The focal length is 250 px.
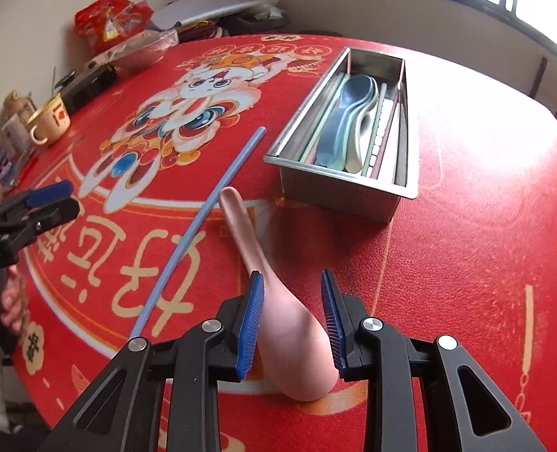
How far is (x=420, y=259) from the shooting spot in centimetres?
14.6

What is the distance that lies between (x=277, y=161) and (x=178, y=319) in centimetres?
12.0

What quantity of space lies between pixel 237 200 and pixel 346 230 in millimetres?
80

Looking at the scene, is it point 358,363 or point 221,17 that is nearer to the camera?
point 358,363

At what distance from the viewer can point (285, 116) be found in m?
0.25

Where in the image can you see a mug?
(50, 122)

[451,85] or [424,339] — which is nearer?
[424,339]

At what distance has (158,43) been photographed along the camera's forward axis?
430 millimetres

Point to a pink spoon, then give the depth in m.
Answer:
[239, 226], 0.168 m

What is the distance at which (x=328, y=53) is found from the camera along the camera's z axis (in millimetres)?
371

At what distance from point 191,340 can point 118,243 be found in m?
0.16

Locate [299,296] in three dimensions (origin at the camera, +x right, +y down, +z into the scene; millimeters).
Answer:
(13, 42, 145)

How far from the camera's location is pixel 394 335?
0.224ft

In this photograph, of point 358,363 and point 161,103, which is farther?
point 161,103

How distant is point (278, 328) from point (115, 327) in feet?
0.40

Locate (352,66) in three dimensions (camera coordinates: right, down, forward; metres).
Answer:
(0.109, -0.240, 0.304)

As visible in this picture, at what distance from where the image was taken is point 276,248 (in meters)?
0.16

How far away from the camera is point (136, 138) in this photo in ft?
0.89

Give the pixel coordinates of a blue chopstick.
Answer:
[191,228]

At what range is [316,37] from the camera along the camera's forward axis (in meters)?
0.45

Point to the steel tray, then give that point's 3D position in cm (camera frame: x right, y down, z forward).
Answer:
[334,194], at (3.7, -2.1, 16.0)
